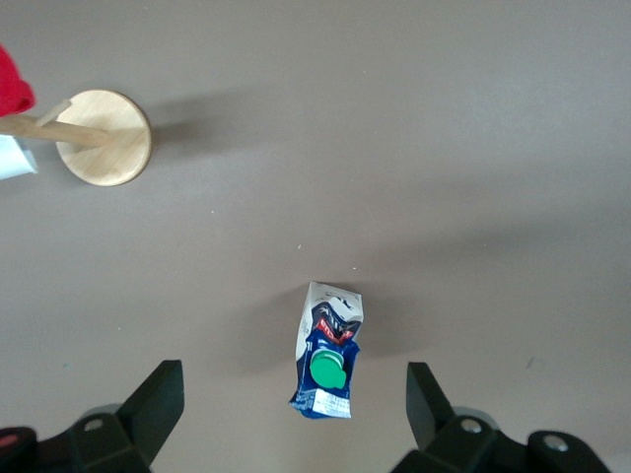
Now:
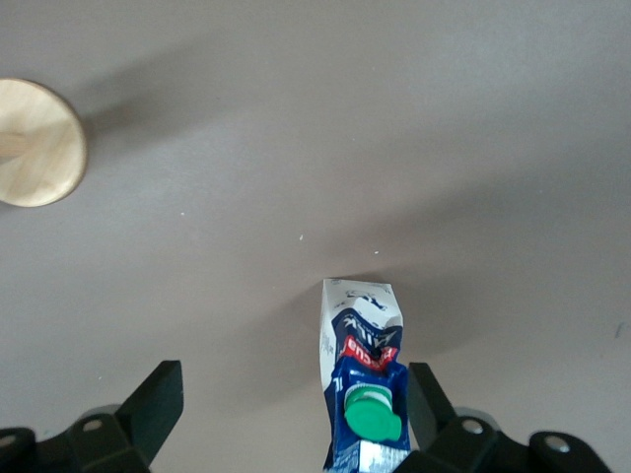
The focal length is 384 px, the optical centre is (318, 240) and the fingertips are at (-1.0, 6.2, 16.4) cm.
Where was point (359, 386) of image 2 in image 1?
[322, 350]
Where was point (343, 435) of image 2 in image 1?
[306, 381]
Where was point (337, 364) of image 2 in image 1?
[311, 333]
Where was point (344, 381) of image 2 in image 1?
[313, 345]
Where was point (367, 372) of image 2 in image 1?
[330, 342]
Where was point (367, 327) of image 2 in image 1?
[336, 317]
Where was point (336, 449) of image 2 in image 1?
[300, 389]
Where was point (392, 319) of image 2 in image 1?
[355, 317]
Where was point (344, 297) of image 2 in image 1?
[323, 295]
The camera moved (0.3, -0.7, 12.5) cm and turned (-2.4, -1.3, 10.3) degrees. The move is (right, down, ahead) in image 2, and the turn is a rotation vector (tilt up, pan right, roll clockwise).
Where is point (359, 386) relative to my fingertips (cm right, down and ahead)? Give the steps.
In image 1: (322, 350)
Lens distortion: small
Without the rotation = (322, 350) rotated by (2.4, 1.3, -10.3) degrees = (349, 330)
Parallax in y = 330 - 386 = -56 px
Pixels from centre = 330 - 240 = 90 px
Depth = (focal length * move down - pixels from centre * move ahead) / parallax = (384 * (-0.7) - 90 * 12.5) / (-56) = (-268.8 - 1125) / (-56) = -1393.8 / (-56) = 24.9 cm
Right of the camera = (x - centre x) * depth / focal length = (359 - 318) * 24.9 / 384 = 2.7 cm
Down from the camera = (y - centre y) * depth / focal length = (386 - 240) * 24.9 / 384 = 9.5 cm
Offset = (right, down, depth) - fingertips = (2.7, 9.5, 24.9) - (-1.0, 6.2, 16.4) = (3.7, 3.3, 8.5) cm
Between the fingers? no
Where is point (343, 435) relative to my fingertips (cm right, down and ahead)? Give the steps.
In image 1: (306, 381)
Lens distortion: small
Without the rotation = (306, 381) rotated by (2.4, 1.3, -10.3) degrees = (338, 362)
Parallax in y = 362 - 435 = -73 px
Pixels from centre = 362 - 240 = 122 px
Depth = (focal length * move down - pixels from centre * move ahead) / parallax = (384 * (-0.7) - 122 * 12.5) / (-73) = (-268.8 - 1525) / (-73) = -1793.8 / (-73) = 24.6 cm
Right of the camera = (x - centre x) * depth / focal length = (343 - 318) * 24.6 / 384 = 1.6 cm
Down from the camera = (y - centre y) * depth / focal length = (435 - 240) * 24.6 / 384 = 12.5 cm
Offset = (right, down, depth) - fingertips = (1.6, 12.5, 24.6) - (-1.0, 6.2, 16.4) = (2.6, 6.3, 8.2) cm
Between the fingers? no
